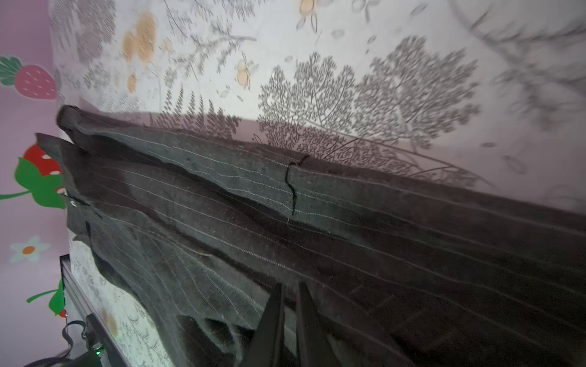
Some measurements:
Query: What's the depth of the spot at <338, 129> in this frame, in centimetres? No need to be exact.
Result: Estimated at 12 cm.
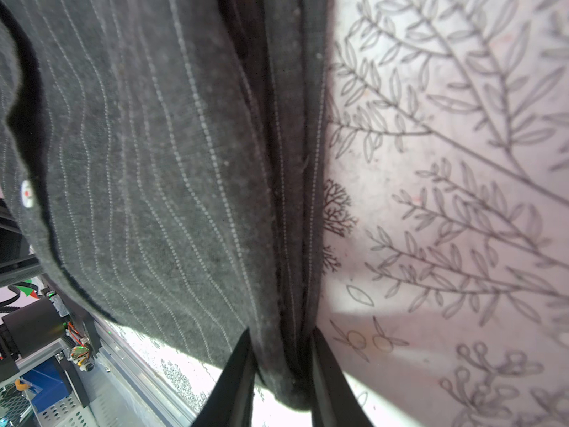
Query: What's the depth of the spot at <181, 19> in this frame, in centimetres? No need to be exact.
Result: Estimated at 5 cm.
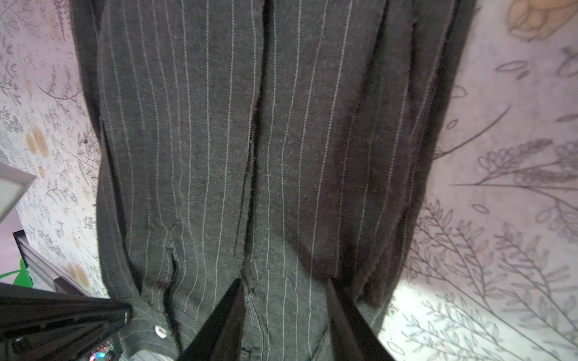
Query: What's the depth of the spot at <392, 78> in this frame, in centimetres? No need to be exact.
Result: Estimated at 8 cm.
